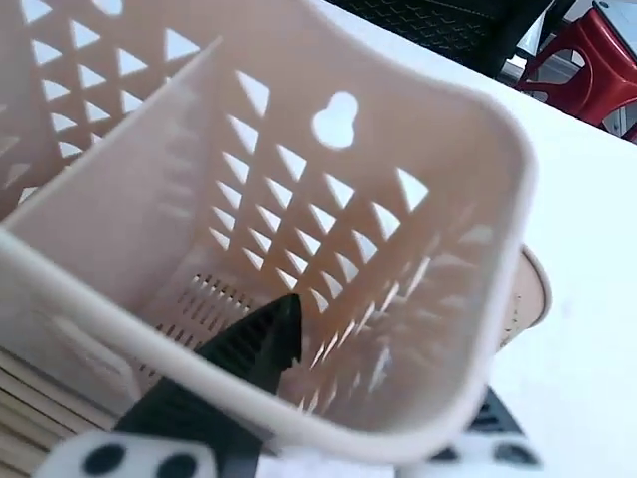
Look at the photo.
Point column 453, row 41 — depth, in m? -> 0.604 m
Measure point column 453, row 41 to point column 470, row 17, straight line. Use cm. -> 3.7 cm
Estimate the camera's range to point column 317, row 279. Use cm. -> 18.6 cm
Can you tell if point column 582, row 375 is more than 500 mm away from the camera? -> no
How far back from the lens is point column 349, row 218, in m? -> 0.160 m
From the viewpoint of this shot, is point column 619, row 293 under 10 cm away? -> no
